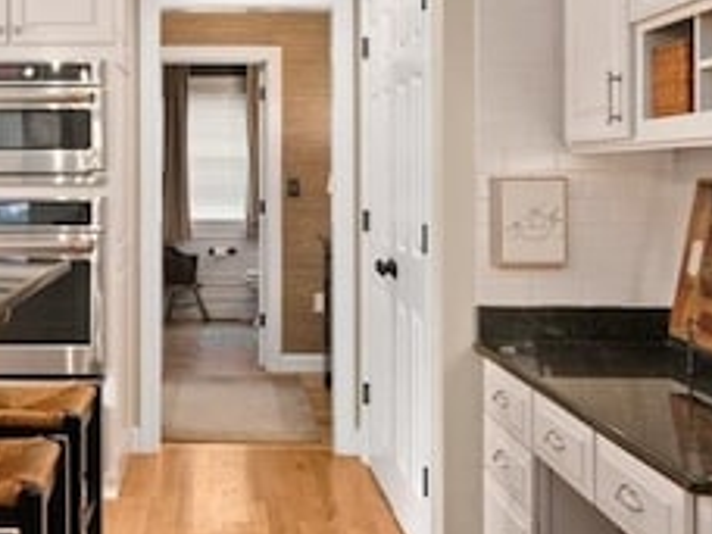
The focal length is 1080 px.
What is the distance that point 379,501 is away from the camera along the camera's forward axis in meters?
4.48

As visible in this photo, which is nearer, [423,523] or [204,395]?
[423,523]

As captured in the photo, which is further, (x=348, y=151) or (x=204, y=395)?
(x=204, y=395)

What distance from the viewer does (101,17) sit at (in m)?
3.92

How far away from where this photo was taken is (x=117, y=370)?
4.36 meters

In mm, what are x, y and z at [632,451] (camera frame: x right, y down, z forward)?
(491, 333, 2119)

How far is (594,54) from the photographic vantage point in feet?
9.61

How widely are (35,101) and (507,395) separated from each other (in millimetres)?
2069

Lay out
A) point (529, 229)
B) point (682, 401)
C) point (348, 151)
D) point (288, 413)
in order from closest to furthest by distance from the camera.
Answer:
point (682, 401) < point (529, 229) < point (348, 151) < point (288, 413)

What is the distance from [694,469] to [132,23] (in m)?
3.41

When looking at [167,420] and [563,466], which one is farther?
[167,420]

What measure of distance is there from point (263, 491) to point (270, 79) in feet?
11.2

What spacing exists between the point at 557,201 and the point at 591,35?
49cm

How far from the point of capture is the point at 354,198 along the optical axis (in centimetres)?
493

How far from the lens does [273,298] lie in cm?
737

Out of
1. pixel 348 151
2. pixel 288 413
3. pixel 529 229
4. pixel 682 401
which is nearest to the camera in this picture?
pixel 682 401

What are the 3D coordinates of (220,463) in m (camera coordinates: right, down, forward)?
(-0.63, 0.89, 4.90)

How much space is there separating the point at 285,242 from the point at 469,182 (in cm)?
427

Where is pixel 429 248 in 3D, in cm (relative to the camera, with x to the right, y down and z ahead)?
(21, -6, 339)

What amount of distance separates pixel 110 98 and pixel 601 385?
7.21ft

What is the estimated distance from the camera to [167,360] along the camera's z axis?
24.8 feet

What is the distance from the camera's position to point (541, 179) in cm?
320

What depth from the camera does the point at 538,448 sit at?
2737 mm
